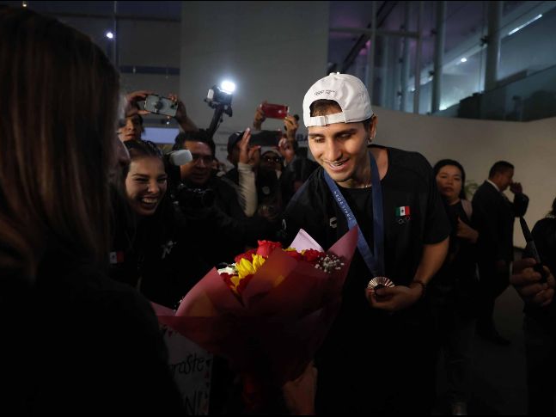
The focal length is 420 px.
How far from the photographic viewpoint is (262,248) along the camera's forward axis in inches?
47.2

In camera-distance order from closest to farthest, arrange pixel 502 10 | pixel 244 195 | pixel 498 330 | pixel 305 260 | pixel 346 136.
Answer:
pixel 305 260 → pixel 346 136 → pixel 244 195 → pixel 498 330 → pixel 502 10

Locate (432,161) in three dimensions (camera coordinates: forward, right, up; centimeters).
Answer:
(239, 89, 27)

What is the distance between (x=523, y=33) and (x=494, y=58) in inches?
24.0

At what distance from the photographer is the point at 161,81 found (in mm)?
6871

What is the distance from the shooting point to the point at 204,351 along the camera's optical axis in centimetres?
101

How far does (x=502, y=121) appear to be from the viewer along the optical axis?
2119 mm

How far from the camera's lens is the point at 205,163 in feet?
8.97

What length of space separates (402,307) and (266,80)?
4.98 metres

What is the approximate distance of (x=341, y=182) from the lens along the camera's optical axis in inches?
66.8

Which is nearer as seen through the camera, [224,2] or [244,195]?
[244,195]

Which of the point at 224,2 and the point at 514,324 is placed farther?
the point at 224,2

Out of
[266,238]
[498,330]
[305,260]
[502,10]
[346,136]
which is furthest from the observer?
[502,10]

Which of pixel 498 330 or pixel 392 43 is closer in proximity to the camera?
pixel 498 330

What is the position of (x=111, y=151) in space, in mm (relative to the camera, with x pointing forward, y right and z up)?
(710, -276, 94)

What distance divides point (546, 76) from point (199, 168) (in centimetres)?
196

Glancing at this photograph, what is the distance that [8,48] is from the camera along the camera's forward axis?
23.6 inches

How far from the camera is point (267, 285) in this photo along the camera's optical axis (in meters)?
0.94

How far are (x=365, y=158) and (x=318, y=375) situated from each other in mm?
913

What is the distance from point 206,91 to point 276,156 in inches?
118

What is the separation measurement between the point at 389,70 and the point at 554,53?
9.18 feet

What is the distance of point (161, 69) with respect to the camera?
7.03 m

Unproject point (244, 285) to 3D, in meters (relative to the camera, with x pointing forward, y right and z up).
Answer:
(0.98, -0.08, -0.18)
